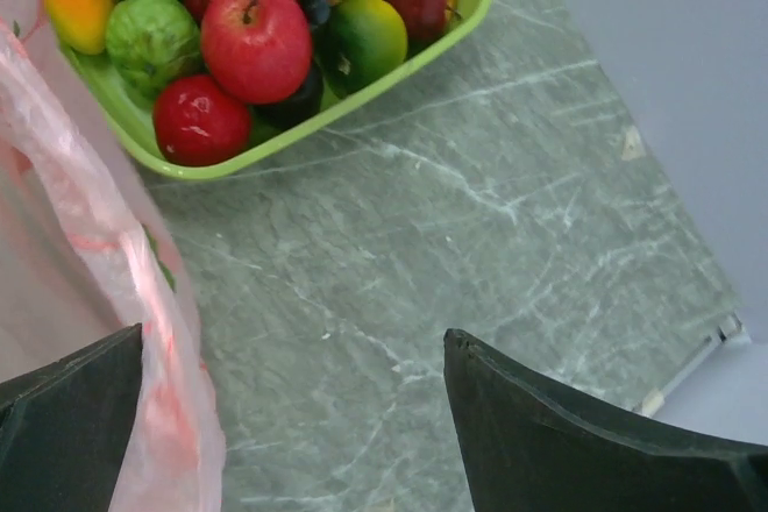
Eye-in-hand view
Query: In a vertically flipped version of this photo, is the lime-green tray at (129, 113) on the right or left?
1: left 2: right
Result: 1: left
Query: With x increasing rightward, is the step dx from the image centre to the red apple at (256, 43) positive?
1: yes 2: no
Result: 2: no
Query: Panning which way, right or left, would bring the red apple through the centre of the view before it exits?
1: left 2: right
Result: 1: left
